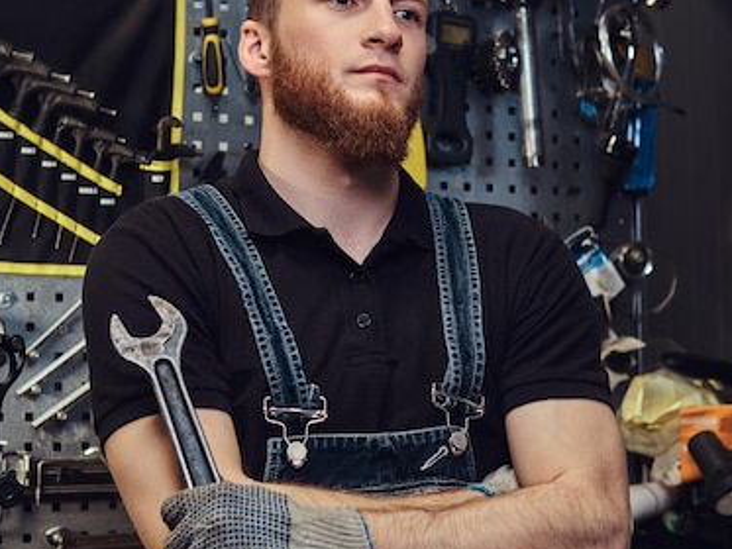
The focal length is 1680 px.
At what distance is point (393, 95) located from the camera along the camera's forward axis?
7.23ft

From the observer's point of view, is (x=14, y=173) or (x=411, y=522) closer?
(x=411, y=522)

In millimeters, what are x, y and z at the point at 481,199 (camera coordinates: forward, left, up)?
(3784, -261, 170)

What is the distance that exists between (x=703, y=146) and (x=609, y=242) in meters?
0.40

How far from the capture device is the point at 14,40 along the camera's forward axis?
11.2 feet

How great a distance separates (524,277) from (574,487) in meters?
0.31

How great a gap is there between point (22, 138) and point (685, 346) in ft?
5.61

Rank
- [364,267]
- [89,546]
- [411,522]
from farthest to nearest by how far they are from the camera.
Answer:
[89,546], [364,267], [411,522]

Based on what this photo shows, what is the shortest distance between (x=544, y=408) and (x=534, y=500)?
0.57 ft

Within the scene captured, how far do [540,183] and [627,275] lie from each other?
0.29m

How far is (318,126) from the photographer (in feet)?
7.25

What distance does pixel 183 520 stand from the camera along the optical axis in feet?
5.67

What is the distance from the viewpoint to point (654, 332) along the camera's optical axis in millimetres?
4127

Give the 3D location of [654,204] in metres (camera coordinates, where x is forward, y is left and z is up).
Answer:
(4.20, -0.72, 0.17)

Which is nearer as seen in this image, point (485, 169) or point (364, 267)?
point (364, 267)

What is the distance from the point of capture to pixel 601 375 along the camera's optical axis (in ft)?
6.92

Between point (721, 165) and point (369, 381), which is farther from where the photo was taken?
point (721, 165)

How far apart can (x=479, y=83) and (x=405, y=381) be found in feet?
5.84

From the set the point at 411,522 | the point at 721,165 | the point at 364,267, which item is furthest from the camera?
the point at 721,165

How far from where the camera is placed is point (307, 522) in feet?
5.66

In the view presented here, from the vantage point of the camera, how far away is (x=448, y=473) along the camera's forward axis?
2.06 metres

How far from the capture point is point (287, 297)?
6.75 feet

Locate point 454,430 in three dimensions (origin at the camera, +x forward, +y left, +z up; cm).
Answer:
(206, -11, -19)
